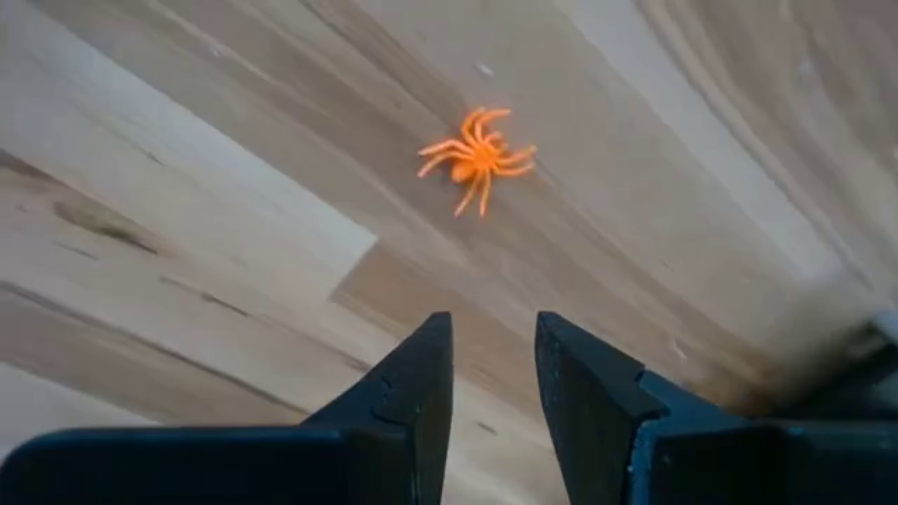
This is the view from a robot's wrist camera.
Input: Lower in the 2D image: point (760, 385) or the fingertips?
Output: point (760, 385)
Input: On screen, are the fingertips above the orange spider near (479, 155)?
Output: no
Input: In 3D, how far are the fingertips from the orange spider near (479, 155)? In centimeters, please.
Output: 5.9
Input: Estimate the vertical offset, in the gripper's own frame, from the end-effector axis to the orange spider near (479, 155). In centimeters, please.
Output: 3.4 up
